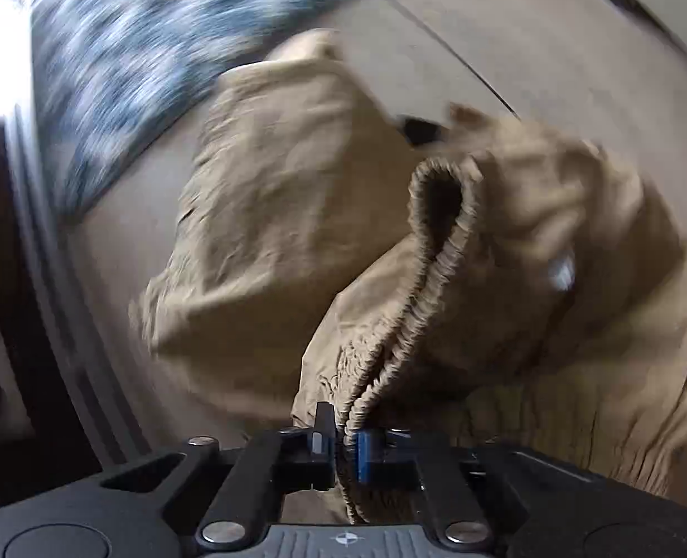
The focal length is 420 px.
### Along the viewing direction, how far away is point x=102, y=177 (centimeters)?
28.7

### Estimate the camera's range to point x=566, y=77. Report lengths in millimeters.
237

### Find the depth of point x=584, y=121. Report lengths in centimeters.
22.8

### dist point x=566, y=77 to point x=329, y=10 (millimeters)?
187

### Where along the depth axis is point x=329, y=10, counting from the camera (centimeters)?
28.2

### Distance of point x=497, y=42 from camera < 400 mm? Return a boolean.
True

